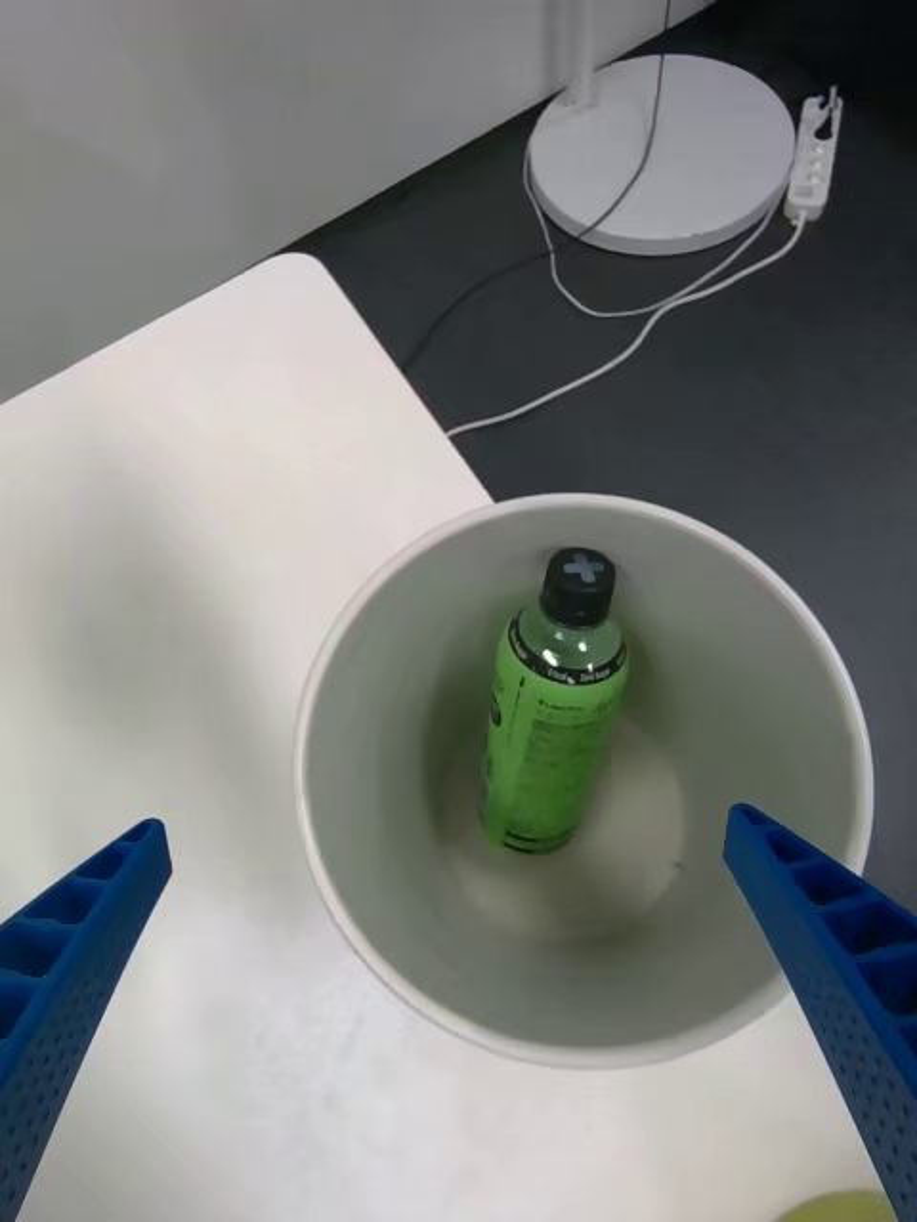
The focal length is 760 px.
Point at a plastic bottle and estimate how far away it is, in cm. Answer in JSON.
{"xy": [551, 736], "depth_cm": 35.0}
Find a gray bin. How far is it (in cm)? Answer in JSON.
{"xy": [383, 764], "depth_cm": 37.7}
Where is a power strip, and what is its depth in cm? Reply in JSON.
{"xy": [818, 153], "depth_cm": 159.2}
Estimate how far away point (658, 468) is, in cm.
137.7
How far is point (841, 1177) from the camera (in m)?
0.399
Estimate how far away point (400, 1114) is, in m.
0.439
